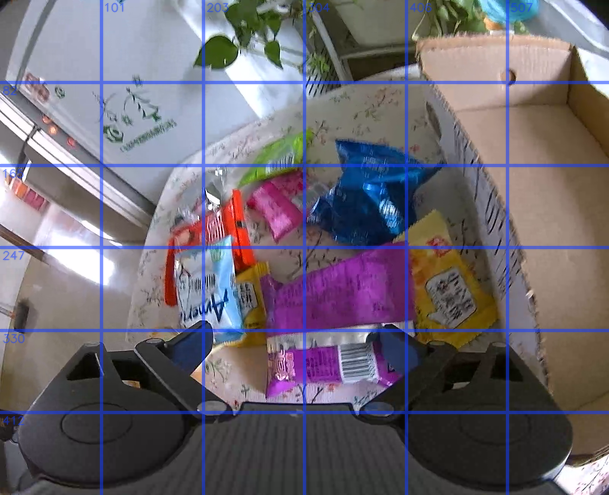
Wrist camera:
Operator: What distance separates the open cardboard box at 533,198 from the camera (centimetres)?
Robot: The camera is 15.9 cm from the open cardboard box at 533,198.
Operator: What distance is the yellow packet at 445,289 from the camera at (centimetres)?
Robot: That's 16.0 cm.
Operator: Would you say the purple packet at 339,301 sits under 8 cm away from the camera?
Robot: nope
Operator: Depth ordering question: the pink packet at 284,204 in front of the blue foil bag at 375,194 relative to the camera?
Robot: nope
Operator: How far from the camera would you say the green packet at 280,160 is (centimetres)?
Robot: Its depth is about 27.1 cm.
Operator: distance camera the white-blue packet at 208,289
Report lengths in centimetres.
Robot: It's 21.2 cm away.
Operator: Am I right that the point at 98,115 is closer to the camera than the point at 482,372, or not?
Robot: nope
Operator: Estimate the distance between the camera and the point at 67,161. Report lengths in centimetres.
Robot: Approximately 54.1 cm.
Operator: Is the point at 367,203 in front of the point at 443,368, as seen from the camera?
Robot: nope
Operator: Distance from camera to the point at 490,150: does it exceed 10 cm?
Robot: yep
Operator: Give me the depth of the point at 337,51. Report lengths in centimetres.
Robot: About 47.7 cm.
